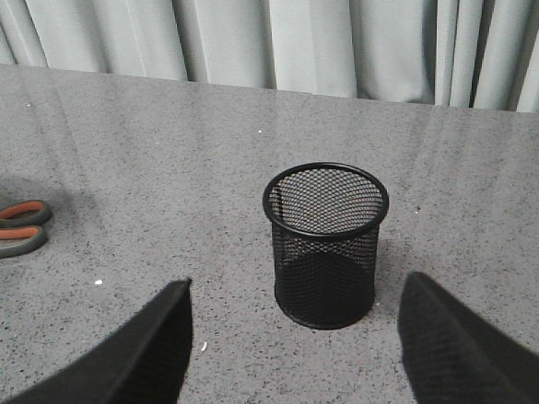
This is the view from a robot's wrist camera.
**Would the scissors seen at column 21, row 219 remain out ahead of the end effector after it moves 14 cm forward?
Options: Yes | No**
Yes

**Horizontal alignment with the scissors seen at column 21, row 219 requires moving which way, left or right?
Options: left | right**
left

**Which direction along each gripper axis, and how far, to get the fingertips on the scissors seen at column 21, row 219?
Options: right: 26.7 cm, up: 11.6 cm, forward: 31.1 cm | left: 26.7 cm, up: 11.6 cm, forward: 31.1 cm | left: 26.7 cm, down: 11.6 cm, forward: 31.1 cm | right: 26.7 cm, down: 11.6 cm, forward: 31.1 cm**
left: 26.7 cm, down: 11.6 cm, forward: 31.1 cm

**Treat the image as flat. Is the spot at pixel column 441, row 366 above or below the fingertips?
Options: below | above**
below

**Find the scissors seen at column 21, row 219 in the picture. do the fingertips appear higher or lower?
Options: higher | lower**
lower

